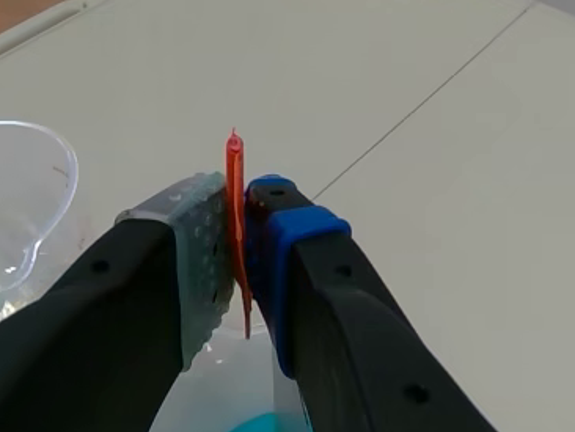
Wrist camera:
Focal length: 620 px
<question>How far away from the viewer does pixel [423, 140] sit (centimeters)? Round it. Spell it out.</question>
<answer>thirty-eight centimetres</answer>
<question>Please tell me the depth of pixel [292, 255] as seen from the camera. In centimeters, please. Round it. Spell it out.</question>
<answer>ten centimetres</answer>
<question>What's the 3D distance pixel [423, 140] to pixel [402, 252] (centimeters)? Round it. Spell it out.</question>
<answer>eight centimetres</answer>
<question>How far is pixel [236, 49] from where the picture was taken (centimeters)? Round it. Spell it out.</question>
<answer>forty-four centimetres</answer>
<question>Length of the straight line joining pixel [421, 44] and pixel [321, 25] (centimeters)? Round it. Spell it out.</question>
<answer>eight centimetres</answer>
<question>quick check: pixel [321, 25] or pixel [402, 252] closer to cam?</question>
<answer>pixel [402, 252]</answer>
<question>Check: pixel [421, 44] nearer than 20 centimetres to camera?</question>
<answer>no</answer>
